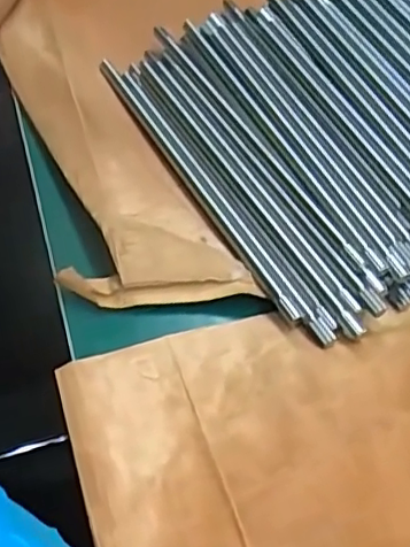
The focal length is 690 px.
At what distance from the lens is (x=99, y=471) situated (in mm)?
298

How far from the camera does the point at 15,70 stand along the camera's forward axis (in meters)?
0.460

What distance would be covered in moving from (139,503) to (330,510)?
0.259 ft

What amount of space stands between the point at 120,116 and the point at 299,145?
11.8 cm

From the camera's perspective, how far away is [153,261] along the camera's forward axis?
13.86 inches

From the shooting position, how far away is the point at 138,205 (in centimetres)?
37.4

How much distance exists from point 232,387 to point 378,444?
0.069 m

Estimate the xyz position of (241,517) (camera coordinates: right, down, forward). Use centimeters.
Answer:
(1.5, 9.9, 28.1)

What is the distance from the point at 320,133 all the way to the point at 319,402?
0.210 meters

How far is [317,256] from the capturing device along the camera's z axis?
1.173ft

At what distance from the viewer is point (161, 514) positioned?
0.286m

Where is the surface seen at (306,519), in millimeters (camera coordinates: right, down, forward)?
(41, 100, 281)

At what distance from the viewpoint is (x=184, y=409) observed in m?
0.314

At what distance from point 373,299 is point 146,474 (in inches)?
5.30

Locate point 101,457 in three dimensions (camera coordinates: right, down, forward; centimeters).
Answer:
(-4.6, 8.1, 30.1)

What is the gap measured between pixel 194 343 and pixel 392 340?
0.095m

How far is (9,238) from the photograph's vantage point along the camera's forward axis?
2.199 feet

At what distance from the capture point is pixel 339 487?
28.7cm
